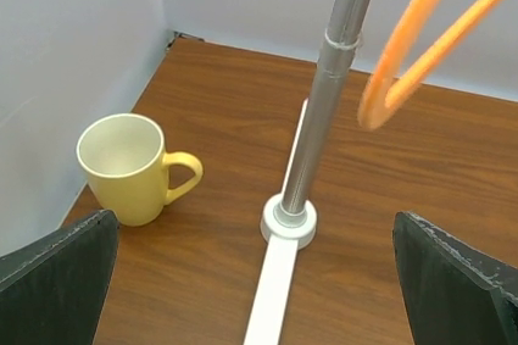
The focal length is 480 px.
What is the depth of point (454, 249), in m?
0.11
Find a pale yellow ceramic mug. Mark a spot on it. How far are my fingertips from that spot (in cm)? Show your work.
Where the fingertips would meet: pixel (254, 225), depth: about 14.8 cm
Pale yellow ceramic mug: pixel (124, 160), depth: about 49.6 cm
Ahead = object depth - fingertip depth = 49.6 - 14.8 = 34.8 cm
Right of the fingertips: about -15.5 cm
Down from the fingertips: about -1.0 cm
Distance = sqrt(ahead^2 + right^2 + down^2) = sqrt(34.8^2 + (-15.5)^2 + (-1.0)^2) = 38.1 cm
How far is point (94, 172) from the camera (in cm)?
42.3
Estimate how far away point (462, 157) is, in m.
0.60
